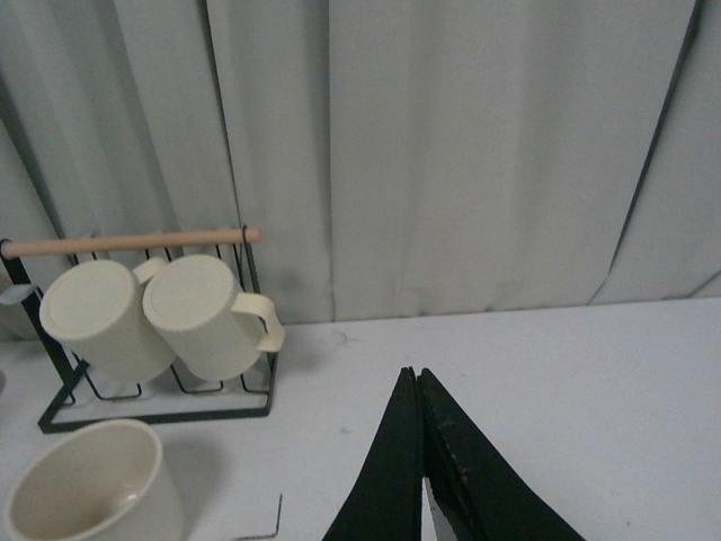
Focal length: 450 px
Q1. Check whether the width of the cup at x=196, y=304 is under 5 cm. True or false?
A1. false

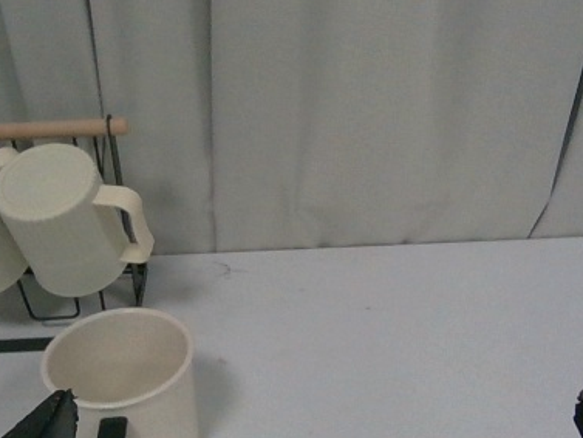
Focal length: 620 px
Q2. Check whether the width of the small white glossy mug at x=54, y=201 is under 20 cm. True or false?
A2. true

